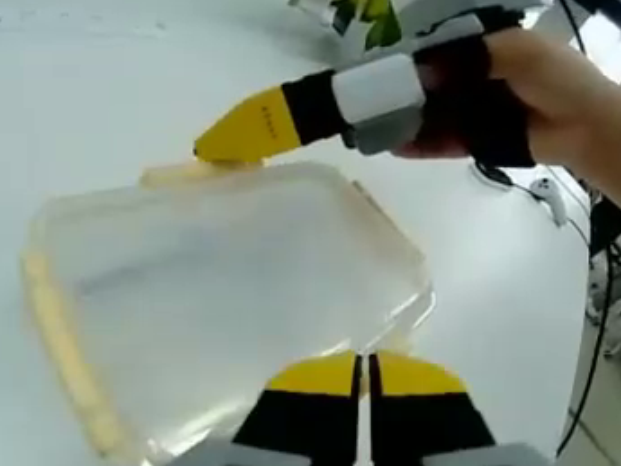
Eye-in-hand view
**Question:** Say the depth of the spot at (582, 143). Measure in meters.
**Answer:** Looks like 0.14m.

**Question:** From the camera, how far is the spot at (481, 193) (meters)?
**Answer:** Approximately 0.56m.

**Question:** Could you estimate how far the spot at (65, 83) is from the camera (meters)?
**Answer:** Its depth is about 0.24m.

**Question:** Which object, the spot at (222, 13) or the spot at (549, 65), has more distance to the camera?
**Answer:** The spot at (222, 13) is the more distant one.

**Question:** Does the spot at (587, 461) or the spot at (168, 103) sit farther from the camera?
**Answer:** I think the spot at (587, 461).

